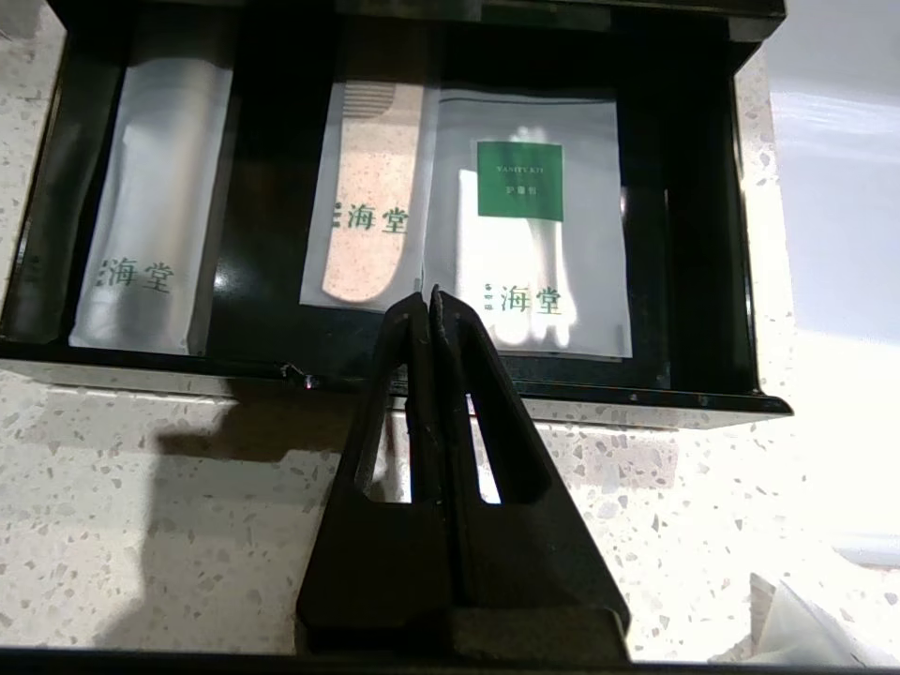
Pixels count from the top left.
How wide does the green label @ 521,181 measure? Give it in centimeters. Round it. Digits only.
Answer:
3
